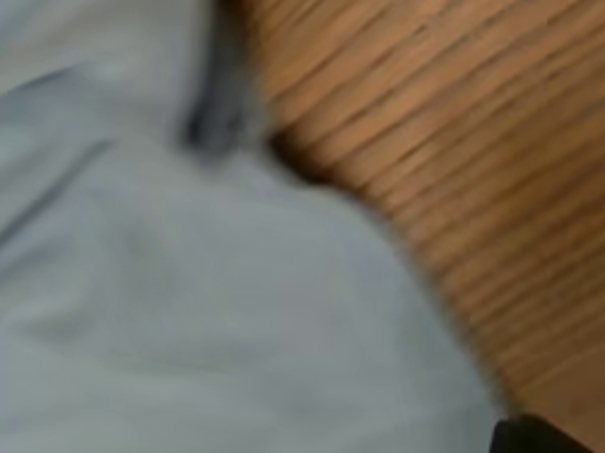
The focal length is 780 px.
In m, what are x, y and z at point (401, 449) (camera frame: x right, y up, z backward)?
(0.029, -0.066, -0.242)

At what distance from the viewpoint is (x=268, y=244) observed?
240 millimetres

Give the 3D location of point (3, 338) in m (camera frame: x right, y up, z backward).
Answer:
(-0.112, -0.042, -0.288)

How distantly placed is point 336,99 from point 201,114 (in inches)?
1.70

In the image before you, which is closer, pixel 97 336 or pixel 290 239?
pixel 290 239

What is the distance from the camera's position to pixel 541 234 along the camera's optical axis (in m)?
0.21

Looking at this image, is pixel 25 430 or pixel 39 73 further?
pixel 25 430

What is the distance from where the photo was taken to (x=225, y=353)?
25.5cm

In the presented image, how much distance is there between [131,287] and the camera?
26.2 centimetres

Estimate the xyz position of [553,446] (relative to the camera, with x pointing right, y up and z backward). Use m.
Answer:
(0.026, -0.023, -0.085)

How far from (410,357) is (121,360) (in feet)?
0.33

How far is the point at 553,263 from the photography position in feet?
0.70

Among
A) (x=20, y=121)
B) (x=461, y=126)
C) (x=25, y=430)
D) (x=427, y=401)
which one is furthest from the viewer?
(x=25, y=430)

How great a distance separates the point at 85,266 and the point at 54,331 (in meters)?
0.03

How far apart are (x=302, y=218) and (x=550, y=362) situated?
78 millimetres

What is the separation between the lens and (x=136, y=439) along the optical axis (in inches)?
10.92

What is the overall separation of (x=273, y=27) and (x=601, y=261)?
4.25 inches

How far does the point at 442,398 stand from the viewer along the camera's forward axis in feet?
0.77

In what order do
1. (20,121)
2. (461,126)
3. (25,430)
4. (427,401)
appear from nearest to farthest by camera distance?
(461,126)
(427,401)
(20,121)
(25,430)

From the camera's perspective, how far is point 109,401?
0.28 meters

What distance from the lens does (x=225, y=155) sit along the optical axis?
23.8cm

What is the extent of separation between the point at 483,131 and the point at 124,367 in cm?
14.6

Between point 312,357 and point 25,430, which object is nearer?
point 312,357
